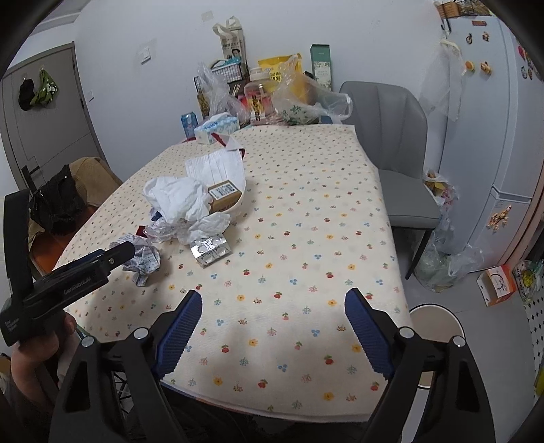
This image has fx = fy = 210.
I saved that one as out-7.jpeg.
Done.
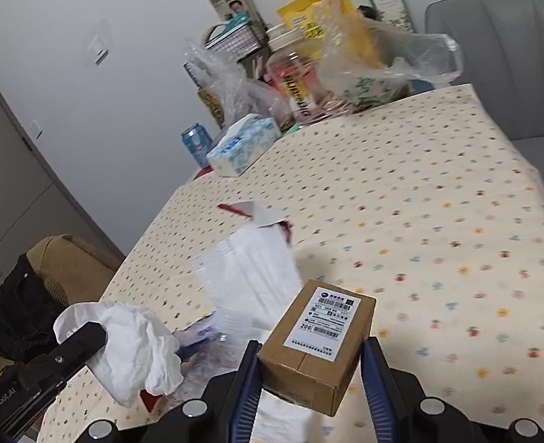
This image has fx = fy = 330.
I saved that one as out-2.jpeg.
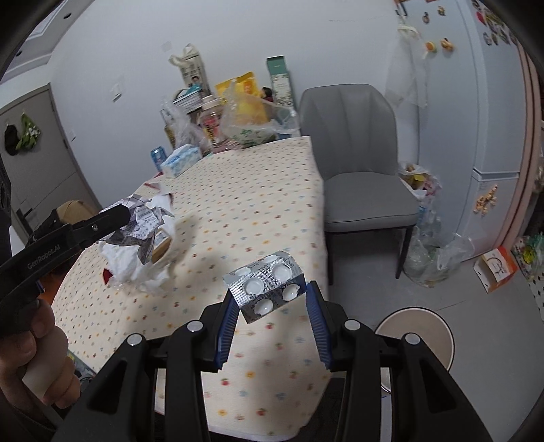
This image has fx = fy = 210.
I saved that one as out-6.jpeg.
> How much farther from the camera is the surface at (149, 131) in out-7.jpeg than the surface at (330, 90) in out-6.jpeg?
13.2 inches
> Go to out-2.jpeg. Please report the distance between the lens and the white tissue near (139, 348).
7.0 inches
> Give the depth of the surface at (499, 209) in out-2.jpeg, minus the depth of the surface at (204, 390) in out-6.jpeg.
3.6 inches
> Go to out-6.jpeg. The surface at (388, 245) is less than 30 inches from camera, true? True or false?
False
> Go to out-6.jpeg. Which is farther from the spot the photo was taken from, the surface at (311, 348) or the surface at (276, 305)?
The surface at (311, 348)
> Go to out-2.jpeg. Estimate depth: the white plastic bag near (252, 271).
10.5 inches
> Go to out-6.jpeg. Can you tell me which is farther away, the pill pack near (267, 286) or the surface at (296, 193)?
The surface at (296, 193)
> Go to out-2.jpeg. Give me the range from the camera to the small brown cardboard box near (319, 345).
4.2 inches
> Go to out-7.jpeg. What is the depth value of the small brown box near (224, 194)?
10.2 inches
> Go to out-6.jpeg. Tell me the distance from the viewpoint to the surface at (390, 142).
31.7 inches
